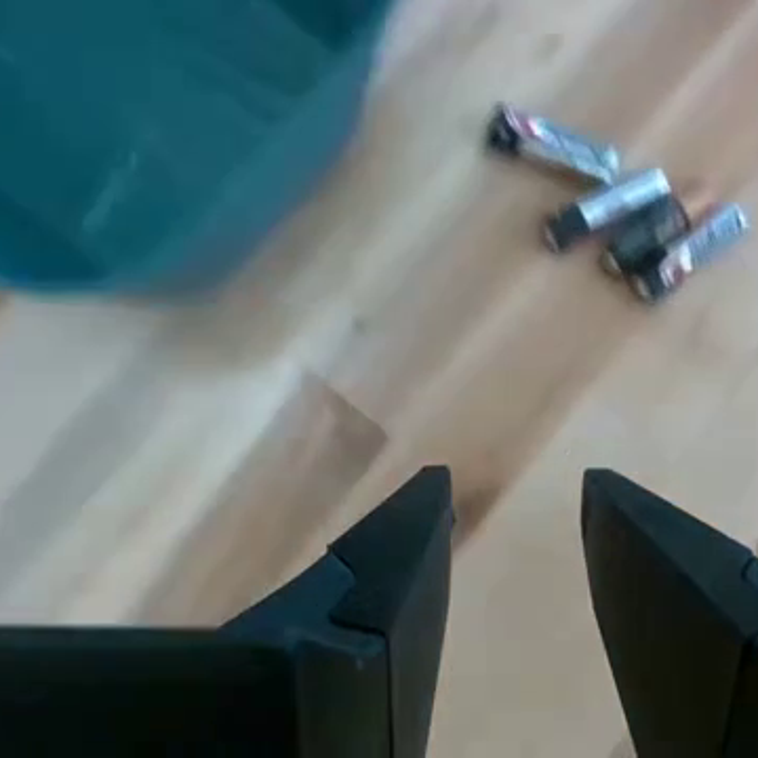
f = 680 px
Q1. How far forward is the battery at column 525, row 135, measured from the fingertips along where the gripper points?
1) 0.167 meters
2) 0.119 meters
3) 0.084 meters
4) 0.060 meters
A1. 1

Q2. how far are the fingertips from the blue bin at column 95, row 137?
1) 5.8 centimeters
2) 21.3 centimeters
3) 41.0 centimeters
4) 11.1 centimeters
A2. 2

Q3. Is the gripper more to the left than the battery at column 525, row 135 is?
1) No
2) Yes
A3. 2

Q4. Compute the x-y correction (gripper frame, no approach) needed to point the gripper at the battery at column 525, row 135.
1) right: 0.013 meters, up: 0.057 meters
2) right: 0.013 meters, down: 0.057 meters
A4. 1

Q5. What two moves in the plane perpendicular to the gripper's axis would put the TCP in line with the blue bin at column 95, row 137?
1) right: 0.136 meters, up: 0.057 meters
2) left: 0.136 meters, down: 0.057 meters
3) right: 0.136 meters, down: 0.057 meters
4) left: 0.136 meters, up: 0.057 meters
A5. 4

